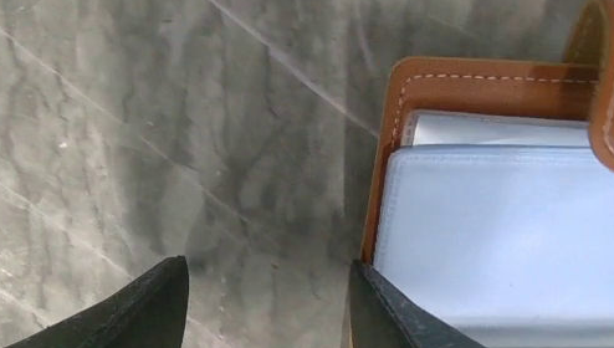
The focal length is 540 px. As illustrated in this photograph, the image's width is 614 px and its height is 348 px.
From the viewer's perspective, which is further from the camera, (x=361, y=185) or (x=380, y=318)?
(x=361, y=185)

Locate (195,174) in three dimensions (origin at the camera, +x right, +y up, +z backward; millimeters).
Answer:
(-31, 0, -148)

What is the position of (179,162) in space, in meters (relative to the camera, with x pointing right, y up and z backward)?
(-0.035, 0.003, -0.146)

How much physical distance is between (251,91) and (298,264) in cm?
5.2

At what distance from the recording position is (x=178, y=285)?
0.440 feet

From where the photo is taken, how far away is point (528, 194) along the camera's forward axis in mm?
132

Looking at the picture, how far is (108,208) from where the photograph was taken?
0.15 meters

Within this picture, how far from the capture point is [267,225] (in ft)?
0.50

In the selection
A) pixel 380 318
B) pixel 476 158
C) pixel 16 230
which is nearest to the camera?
pixel 380 318

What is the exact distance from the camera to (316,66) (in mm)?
143

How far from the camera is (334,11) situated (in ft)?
0.46

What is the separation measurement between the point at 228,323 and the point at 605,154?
0.361 feet

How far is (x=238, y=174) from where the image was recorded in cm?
14.9

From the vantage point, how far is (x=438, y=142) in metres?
0.13

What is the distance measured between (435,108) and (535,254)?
5.0cm

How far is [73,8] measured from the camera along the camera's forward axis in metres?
0.13

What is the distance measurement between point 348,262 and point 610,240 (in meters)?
0.07

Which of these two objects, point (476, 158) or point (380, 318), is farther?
point (476, 158)

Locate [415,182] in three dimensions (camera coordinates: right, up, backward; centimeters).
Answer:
(2.6, -0.2, -12.9)

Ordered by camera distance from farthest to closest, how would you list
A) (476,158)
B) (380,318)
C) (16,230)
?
(16,230)
(476,158)
(380,318)

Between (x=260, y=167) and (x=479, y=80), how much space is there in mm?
61

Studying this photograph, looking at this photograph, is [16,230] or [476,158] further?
[16,230]

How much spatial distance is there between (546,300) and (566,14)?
7.7 centimetres
